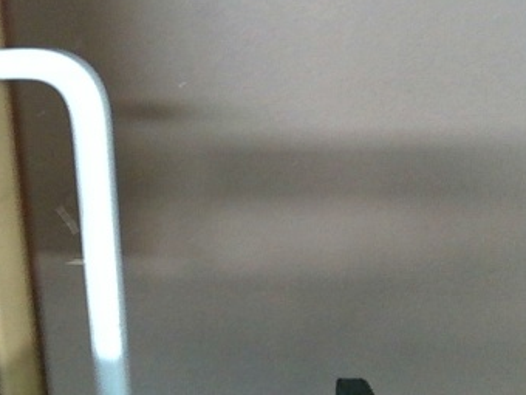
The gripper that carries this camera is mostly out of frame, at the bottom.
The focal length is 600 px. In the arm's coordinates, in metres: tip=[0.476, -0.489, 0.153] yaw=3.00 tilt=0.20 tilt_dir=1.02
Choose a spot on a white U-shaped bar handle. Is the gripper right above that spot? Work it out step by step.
White U-shaped bar handle: pixel (61, 70)
Going straight down, the gripper lands at: (202, 204)
Error right in the picture ≈ -0.019 m
Error up in the picture ≈ 0.089 m
Picture right, in the arm's axes = (cos(yaw), sin(yaw)) = (cos(3.00), sin(3.00)) = (-0.990, 0.141)
Picture up, in the arm's axes = (-sin(yaw), cos(yaw)) = (-0.141, -0.990)
Move = error right × picture right + error up × picture up = -0.019 × (-0.990, 0.141) + 0.089 × (-0.141, -0.990) = (0.006, -0.091) m
Goal = tip + move = (0.476, -0.489) + (0.006, -0.091) = (0.482, -0.580) m
Length of the move = √(0.006² + (-0.091)²) = 0.091 m
Lined up (within 0.02 m)? 0.091 ≥ 0.02, so no
